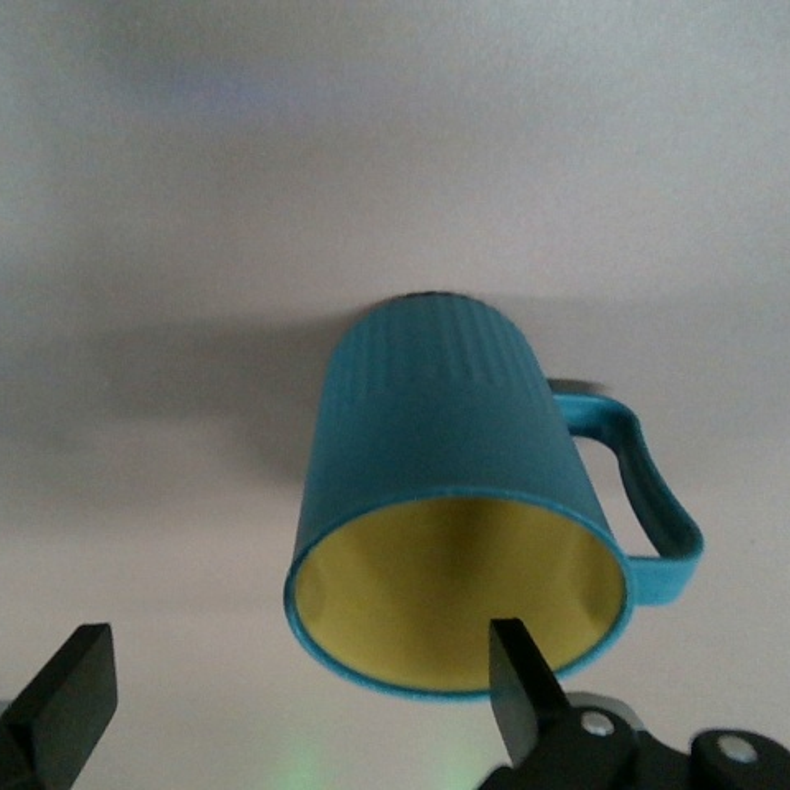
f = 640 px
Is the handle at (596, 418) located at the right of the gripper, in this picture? Yes.
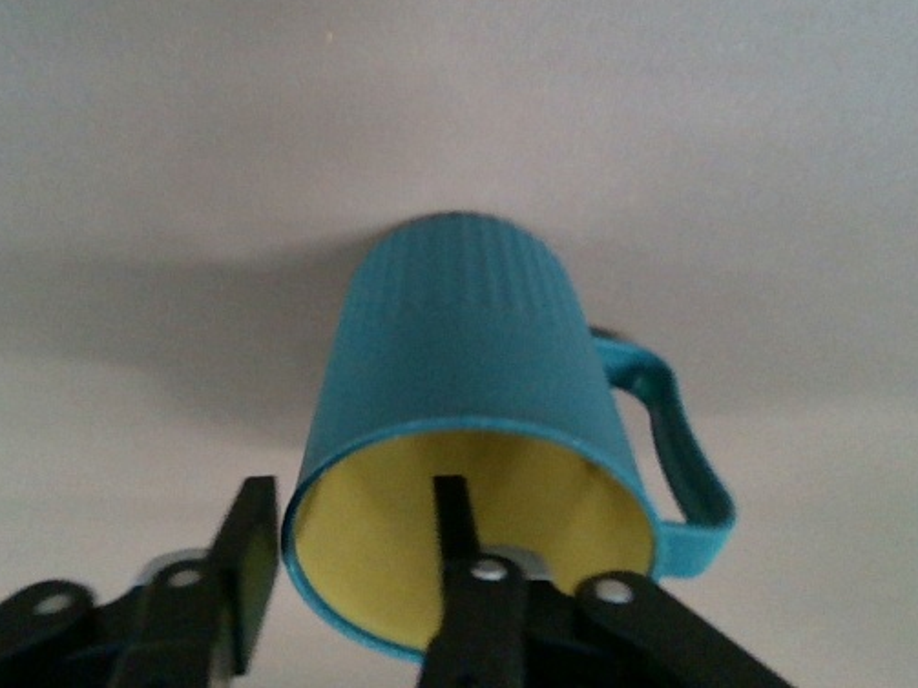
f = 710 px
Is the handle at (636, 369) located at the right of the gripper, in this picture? Yes.
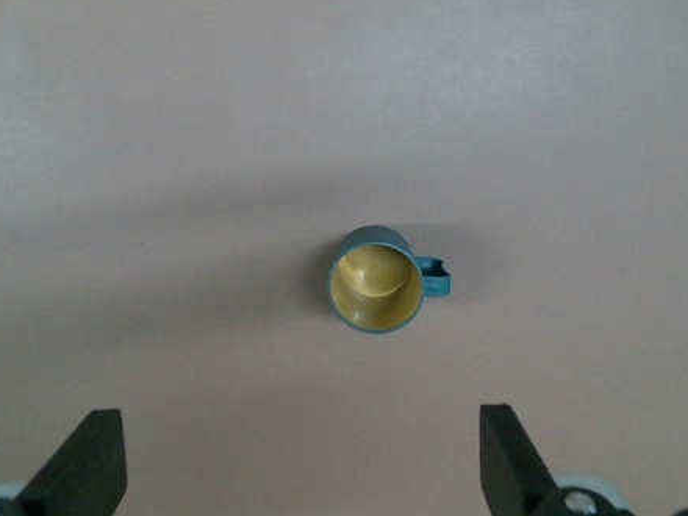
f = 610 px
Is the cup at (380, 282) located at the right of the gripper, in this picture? Yes.
